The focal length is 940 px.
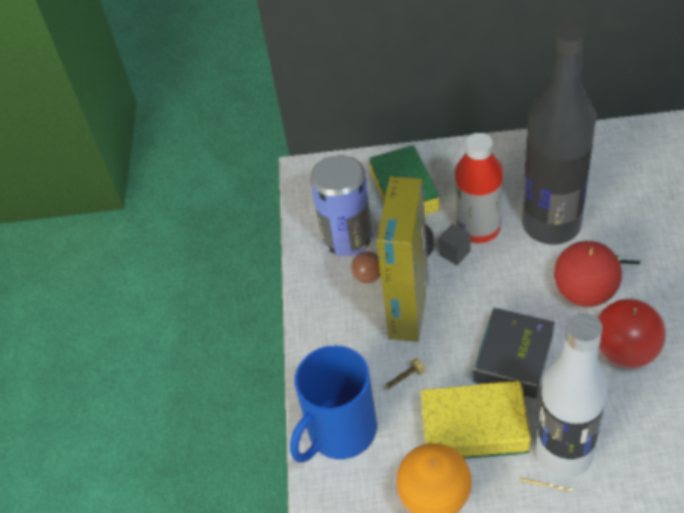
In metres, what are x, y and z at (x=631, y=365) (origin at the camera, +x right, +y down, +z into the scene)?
(0.313, 0.117, 1.008)

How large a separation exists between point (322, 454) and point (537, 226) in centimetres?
38.2

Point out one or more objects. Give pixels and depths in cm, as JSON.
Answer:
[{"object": "bottle", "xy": [558, 146], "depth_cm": 102.7}, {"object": "mug", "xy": [332, 387], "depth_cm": 103.7}, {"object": "box", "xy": [514, 349], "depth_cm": 103.9}, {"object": "block", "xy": [454, 245], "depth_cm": 113.3}]

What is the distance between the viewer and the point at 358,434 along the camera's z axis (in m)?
0.982

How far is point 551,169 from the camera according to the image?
3.471ft

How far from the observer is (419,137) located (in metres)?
1.577

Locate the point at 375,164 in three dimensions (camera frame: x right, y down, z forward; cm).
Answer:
(4.4, -12.1, 123.5)

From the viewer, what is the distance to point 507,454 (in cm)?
99.0

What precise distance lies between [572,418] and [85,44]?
62.12 inches

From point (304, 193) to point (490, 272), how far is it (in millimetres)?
280

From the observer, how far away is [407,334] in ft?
3.557

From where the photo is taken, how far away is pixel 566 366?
0.844 meters

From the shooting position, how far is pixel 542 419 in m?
0.924

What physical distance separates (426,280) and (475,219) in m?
0.096

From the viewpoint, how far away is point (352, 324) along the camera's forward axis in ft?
3.673

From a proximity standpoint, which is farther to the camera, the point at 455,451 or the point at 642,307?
the point at 642,307
